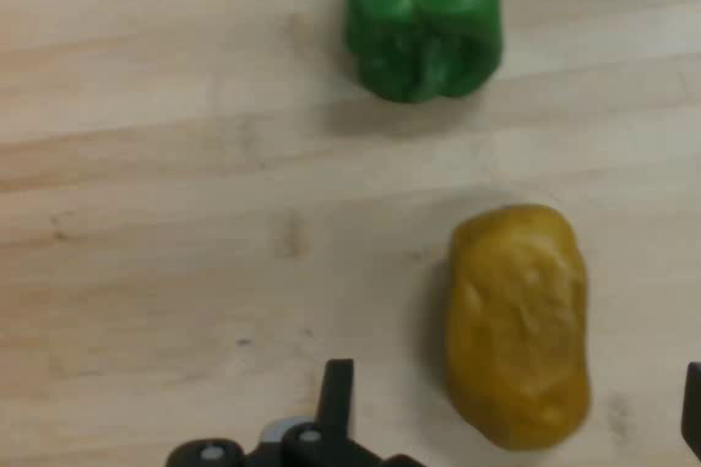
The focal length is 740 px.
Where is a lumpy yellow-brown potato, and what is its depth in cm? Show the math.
Location: (517, 321)
Opposite edges: (513, 205), (518, 450)
Span in the image = √((518 - 513)² + (450 - 205)²) = 245 px
Actual span ≈ 9.3 cm
Depth = focal length × actual span / span in the image = 740 × 9.3 / 245 = 28.1 cm
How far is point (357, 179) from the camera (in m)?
0.34
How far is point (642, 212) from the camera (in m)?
0.32
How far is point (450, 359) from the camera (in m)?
0.28
